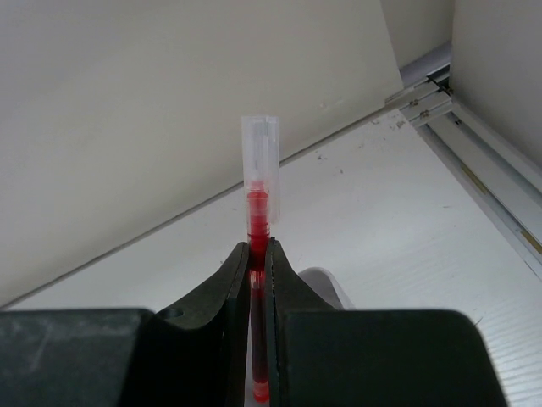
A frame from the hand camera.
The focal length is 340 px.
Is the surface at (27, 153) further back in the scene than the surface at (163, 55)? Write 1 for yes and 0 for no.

1

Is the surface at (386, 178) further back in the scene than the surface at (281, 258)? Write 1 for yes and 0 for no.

1

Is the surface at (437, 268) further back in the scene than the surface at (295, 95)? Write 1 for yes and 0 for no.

0

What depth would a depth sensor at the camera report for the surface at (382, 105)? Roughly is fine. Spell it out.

Forty-four centimetres.

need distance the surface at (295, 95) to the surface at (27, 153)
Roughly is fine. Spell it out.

Thirty-five centimetres.

